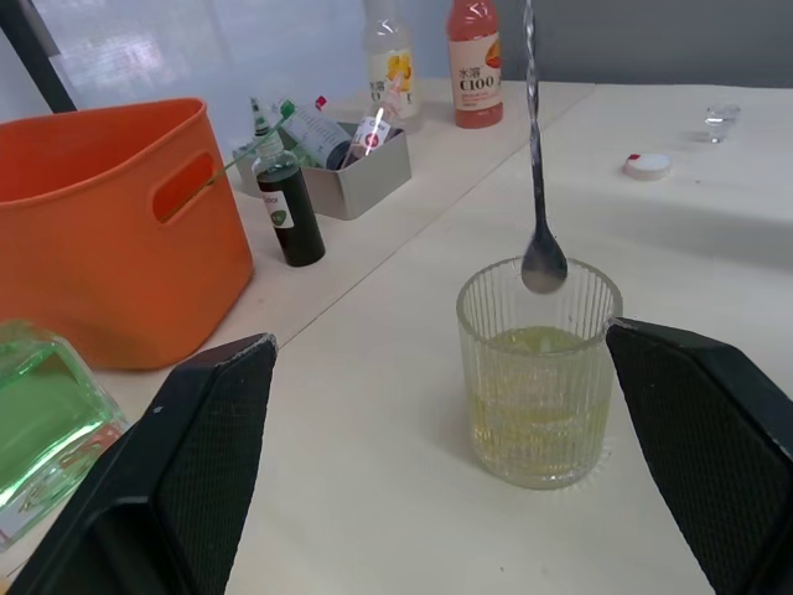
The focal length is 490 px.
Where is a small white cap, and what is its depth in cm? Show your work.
Location: (648, 167)
Opposite edges: (625, 167), (670, 167)
Apparent span = 670 - 625 = 45 px
Actual span ≈ 3.9 cm
Distance from the camera = focal length · actual span / apparent span = 490 · 3.9 / 45 = 42.5 cm
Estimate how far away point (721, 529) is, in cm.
6.7
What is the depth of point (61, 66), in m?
0.639
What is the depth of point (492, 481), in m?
0.251
